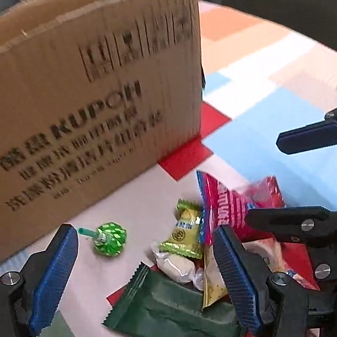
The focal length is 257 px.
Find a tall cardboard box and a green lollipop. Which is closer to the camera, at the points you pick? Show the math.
Tall cardboard box: at (47, 112), depth: about 13.9 cm
Green lollipop: at (110, 240), depth: about 17.6 cm
Depths: 13.9 < 17.6
Closer: tall cardboard box
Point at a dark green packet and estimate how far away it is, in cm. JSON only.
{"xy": [180, 317], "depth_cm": 14.5}
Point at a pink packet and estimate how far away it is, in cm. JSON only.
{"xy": [231, 200], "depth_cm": 16.9}
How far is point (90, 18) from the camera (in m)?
0.117
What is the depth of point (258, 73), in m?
0.315
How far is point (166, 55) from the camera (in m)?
0.162
